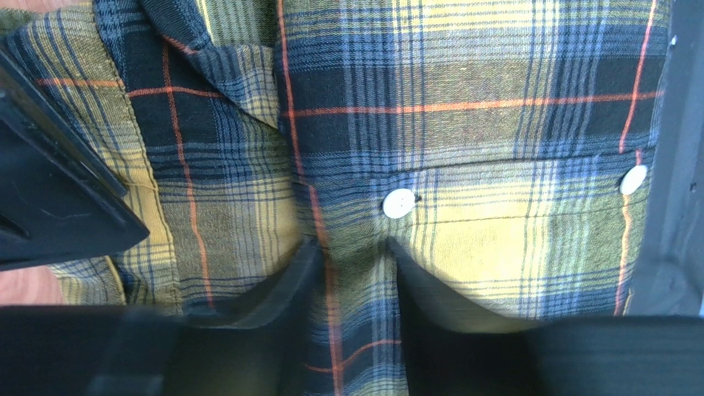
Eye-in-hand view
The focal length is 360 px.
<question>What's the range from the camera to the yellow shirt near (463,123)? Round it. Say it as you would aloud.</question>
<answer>Fourteen centimetres</answer>
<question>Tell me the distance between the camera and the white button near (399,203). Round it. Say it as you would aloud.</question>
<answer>Fourteen centimetres</answer>
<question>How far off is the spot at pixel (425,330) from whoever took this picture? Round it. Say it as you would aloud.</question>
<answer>Eight centimetres</answer>
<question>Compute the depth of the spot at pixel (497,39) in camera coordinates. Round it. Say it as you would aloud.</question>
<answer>Thirteen centimetres</answer>
